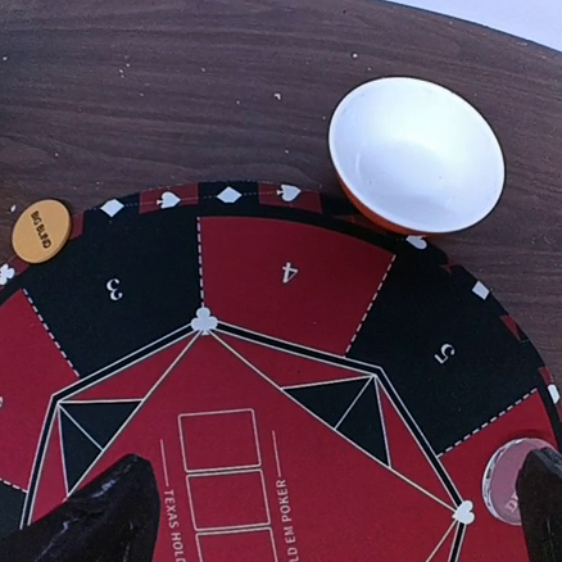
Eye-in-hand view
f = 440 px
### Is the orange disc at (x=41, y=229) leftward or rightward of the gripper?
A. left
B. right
A.

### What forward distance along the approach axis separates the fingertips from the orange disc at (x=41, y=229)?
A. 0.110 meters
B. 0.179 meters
B.

